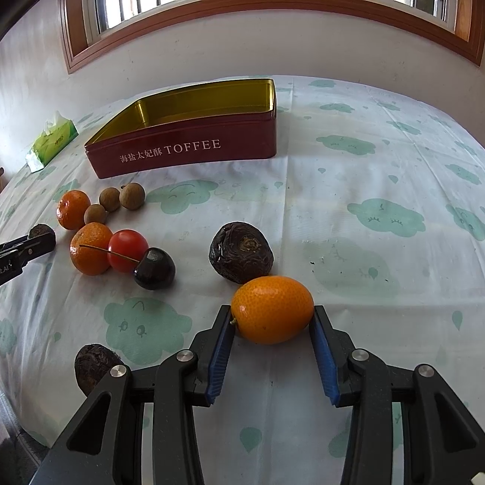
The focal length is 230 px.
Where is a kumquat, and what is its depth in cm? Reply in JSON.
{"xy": [273, 310], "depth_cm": 9.8}
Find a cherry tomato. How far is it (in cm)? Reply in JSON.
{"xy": [128, 250], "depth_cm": 13.2}
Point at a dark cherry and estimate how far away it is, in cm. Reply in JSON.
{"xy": [155, 268], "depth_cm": 12.6}
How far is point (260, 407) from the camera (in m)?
0.098
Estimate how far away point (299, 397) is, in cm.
10.1
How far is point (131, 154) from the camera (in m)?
0.201
